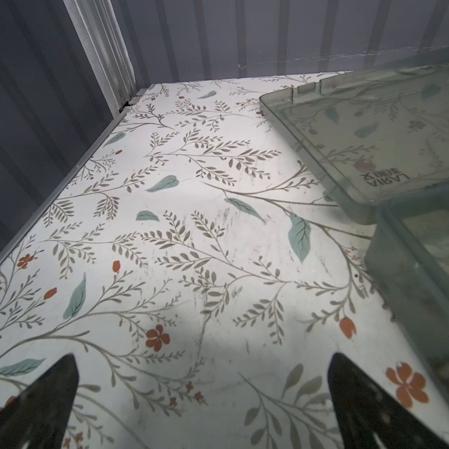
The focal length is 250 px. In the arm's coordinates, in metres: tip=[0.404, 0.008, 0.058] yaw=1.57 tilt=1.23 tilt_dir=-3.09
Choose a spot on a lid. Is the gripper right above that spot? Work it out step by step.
Lid: at (406, 128)
Going straight down, the gripper lands at: (217, 394)
Error right in the picture ≈ 0.181 m
Error up in the picture ≈ 0.183 m
Picture right, in the arm's axes = (cos(yaw), sin(yaw)) = (cos(1.57), sin(1.57)) = (0.001, 1.000)
Picture up, in the arm's axes = (-sin(yaw), cos(yaw)) = (-1.000, 0.001)
Move = error right × picture right + error up × picture up = 0.181 × (0.001, 1.000) + 0.183 × (-1.000, 0.001) = (-0.183, 0.181) m
Target = tip + move = (0.404, 0.008) + (-0.183, 0.181) = (0.221, 0.189) m
Length of the move = √((-0.183)² + 0.181²) = 0.257 m
Lined up (within 0.02 m)? 0.257 ≥ 0.02, so no
